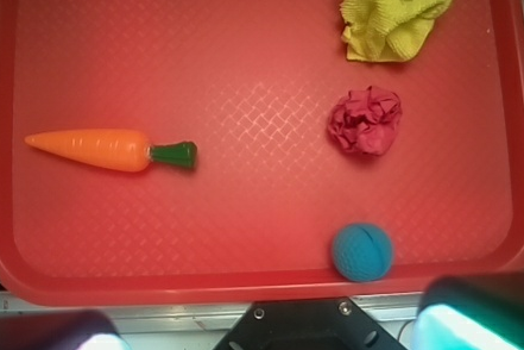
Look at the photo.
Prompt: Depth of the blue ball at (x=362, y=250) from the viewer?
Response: 26.0 centimeters

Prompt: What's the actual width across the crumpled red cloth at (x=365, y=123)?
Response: 4.7 centimeters

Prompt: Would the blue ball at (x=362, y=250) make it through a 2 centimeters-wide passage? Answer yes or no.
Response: no

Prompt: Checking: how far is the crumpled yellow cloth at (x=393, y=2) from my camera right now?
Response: 26.2 centimeters

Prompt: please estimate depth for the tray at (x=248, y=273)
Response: 28.0 centimeters

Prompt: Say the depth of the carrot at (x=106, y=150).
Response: 26.4 centimeters

